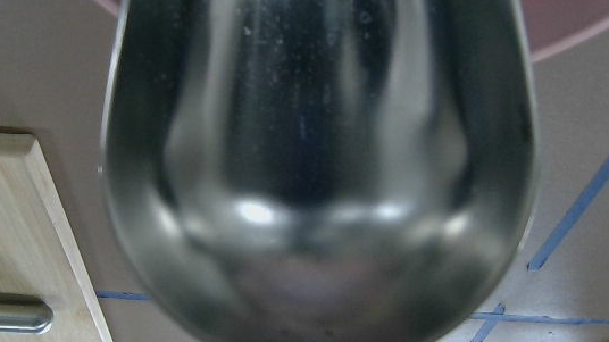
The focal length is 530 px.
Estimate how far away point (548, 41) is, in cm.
14.3
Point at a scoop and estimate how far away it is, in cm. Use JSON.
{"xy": [318, 144], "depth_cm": 10.2}
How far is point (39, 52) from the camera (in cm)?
26.4
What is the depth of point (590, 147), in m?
0.298
